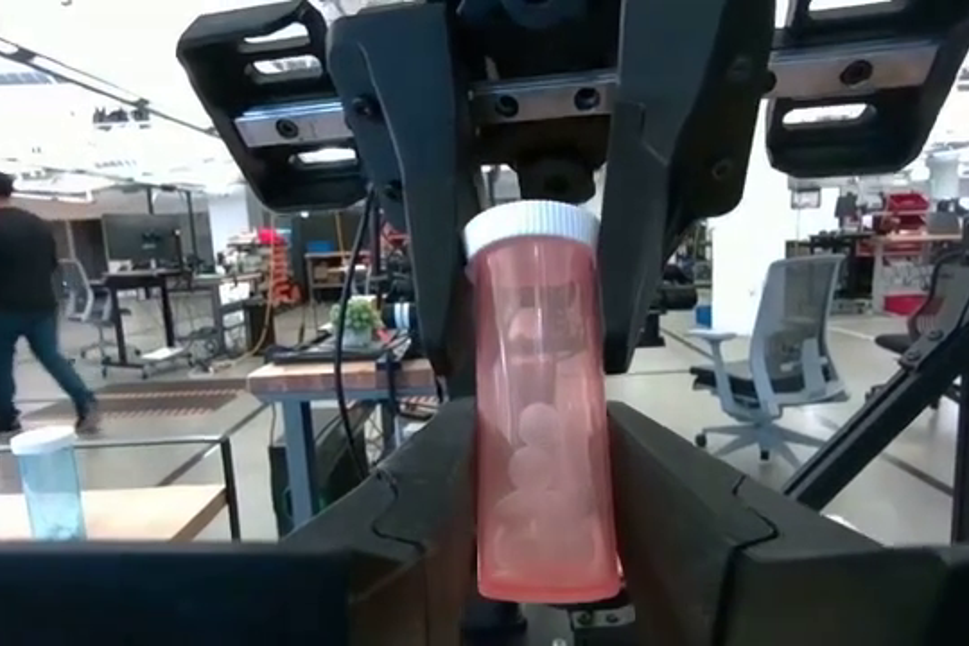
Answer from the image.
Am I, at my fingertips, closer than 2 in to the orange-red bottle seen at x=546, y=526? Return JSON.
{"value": true}

